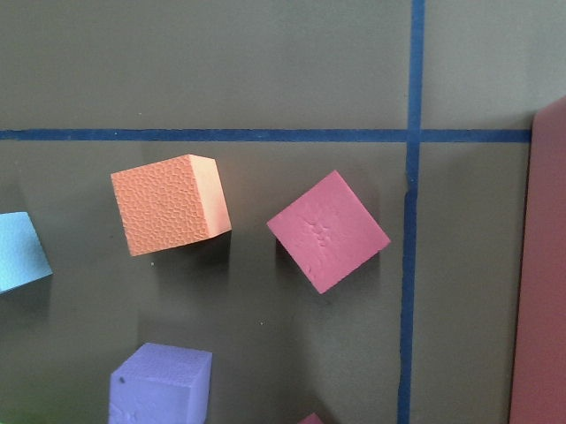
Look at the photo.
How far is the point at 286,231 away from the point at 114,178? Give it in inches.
Straight line: 5.0 in.
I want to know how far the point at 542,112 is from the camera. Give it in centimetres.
The depth is 30.0 cm.
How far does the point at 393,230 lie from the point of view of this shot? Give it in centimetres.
Approximately 33.0 cm.
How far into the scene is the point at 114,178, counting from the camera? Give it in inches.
It's 11.3 in away.
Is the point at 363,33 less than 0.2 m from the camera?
nope
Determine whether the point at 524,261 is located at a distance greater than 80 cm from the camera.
nope
